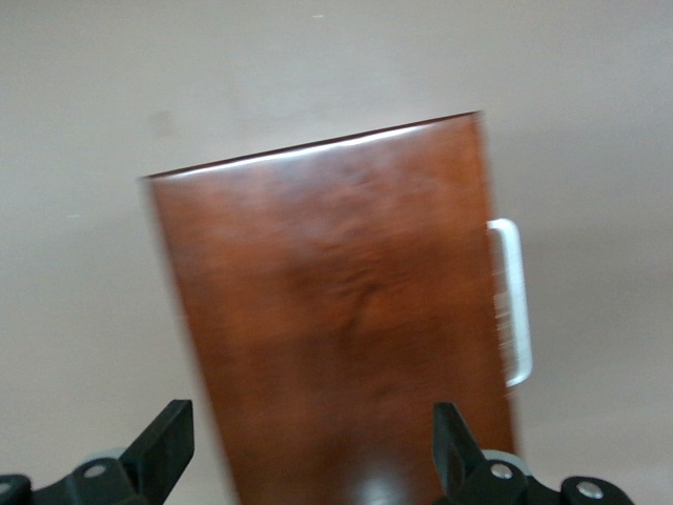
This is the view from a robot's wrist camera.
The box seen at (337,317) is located 16.1 centimetres from the end effector's fingertips.
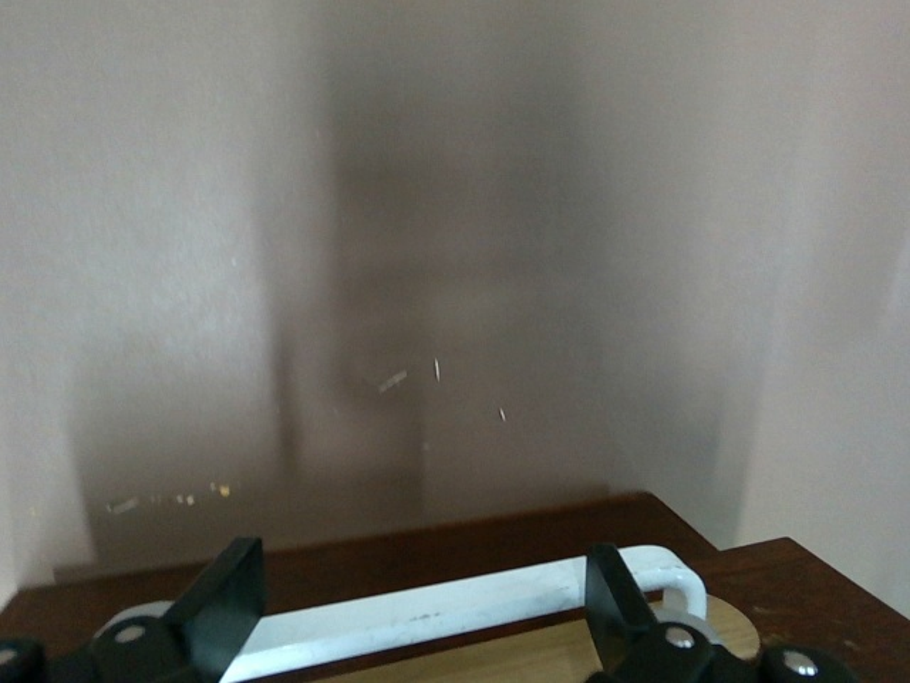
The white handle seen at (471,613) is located 2.1 centimetres from the end effector's fingertips.
